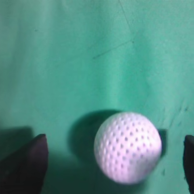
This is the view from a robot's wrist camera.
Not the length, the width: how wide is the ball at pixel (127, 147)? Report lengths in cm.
roughly 3.9 centimeters
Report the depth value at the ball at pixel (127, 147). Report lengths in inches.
roughly 4.3 inches
